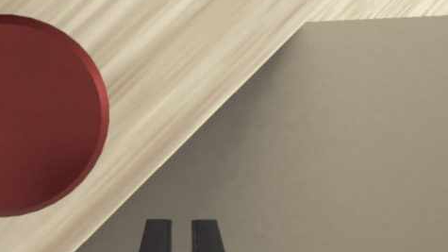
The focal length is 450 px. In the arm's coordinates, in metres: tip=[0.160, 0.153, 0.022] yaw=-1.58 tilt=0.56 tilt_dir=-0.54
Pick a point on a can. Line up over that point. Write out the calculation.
Can: pixel (0, 115)
Where the gripper would land: (128, 159)
Error right in the picture ≈ -0.059 m
Error up in the picture ≈ 0.032 m
Picture right, in the arm's axes = (cos(yaw), sin(yaw)) = (cos(-1.58), sin(-1.58)) = (-0.009, -1.000)
Picture up, in the arm's axes = (-sin(yaw), cos(yaw)) = (1.000, -0.009)
Move = error right × picture right + error up × picture up = -0.059 × (-0.009, -1.000) + 0.032 × (1.000, -0.009) = (0.033, 0.059) m
Goal = tip + move = (0.160, 0.153) + (0.033, 0.059) = (0.193, 0.212) m
Length of the move = √(0.033² + 0.059²) = 0.068 m
Lined up already (within 0.02 m)? 0.068 ≥ 0.02, so no
